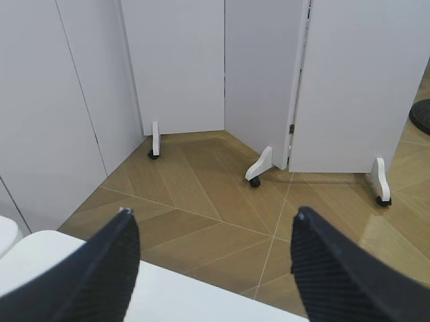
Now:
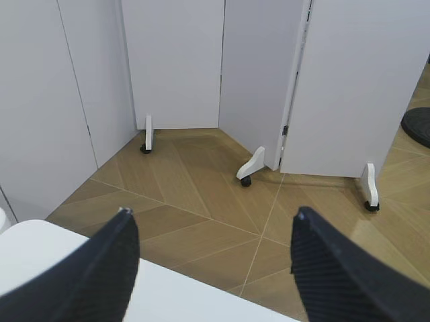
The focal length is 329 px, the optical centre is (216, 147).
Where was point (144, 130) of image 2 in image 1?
[150, 136]
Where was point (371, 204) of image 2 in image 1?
[383, 199]
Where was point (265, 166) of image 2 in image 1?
[273, 165]
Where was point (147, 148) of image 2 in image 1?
[155, 154]
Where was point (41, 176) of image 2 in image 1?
[51, 186]
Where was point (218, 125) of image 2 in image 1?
[223, 127]
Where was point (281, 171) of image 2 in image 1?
[290, 170]
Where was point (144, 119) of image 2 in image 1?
[150, 125]
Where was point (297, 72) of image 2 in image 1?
[300, 70]
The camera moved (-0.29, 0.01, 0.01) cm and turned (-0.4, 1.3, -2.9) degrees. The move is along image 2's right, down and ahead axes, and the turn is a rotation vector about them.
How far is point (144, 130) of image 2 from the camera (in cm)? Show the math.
In image 1: (150, 136)
Lens distortion: small
Corrected for the turn = (150, 136) rotated by (0.4, -1.3, 2.9) degrees = (143, 130)
Disparity in x = 143 − 144 = -1 px, too small to triangulate
Estimated depth ≈ 167.4 cm
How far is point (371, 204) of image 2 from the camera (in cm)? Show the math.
In image 1: (383, 199)
Lens distortion: small
Corrected for the turn = (383, 199) rotated by (0.4, -1.3, 2.9) degrees = (371, 204)
Disparity in x = 371 − 371 = 0 px, too small to triangulate
Estimated depth ≈ 128.5 cm
